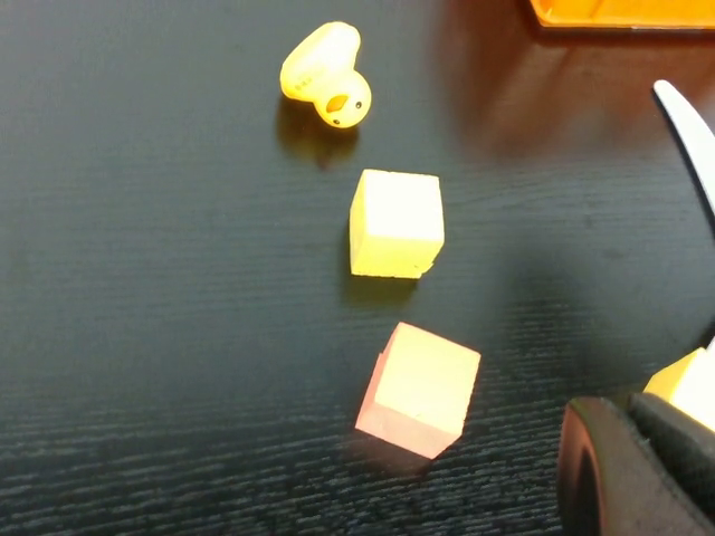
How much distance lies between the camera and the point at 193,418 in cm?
27.8

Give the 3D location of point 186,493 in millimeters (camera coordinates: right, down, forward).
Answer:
(-65, 84, 264)

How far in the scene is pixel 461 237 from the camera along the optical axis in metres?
0.350

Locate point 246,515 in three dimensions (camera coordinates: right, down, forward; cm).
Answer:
(-4.2, 9.3, 26.4)

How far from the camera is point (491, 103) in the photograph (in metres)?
0.404

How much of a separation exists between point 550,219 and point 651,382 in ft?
0.329

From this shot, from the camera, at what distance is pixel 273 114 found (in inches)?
14.43

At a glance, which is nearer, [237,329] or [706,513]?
[706,513]

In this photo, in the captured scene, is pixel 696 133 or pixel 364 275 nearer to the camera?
pixel 364 275

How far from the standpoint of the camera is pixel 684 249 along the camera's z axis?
0.377 meters

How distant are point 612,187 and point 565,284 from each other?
3.11 inches

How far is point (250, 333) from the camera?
0.301 m

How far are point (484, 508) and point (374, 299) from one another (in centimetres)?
10.4

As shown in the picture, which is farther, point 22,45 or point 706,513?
point 22,45

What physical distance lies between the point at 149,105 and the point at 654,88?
31.4 centimetres

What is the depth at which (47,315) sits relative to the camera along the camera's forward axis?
0.945ft

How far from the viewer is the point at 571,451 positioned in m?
0.107

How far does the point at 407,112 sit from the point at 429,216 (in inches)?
4.11

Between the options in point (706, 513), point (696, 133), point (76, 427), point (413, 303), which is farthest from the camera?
point (696, 133)

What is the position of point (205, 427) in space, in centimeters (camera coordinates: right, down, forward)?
(-6.1, 6.1, 27.7)

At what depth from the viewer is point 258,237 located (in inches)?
12.86

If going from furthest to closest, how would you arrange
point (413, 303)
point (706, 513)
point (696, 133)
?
point (696, 133)
point (413, 303)
point (706, 513)

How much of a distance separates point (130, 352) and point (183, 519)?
0.240 ft
